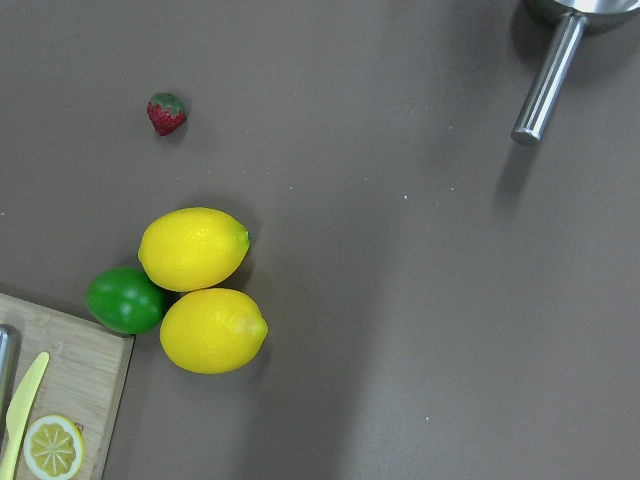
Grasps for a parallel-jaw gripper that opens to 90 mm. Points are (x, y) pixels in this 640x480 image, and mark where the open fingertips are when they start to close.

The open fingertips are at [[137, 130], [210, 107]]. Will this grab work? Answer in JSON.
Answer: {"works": true}

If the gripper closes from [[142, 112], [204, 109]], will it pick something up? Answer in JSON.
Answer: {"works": true}

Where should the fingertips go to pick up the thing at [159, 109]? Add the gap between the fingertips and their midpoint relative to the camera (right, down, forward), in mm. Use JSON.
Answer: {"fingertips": [[155, 144], [187, 90]], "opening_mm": 56, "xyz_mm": [-135, -109, 417]}

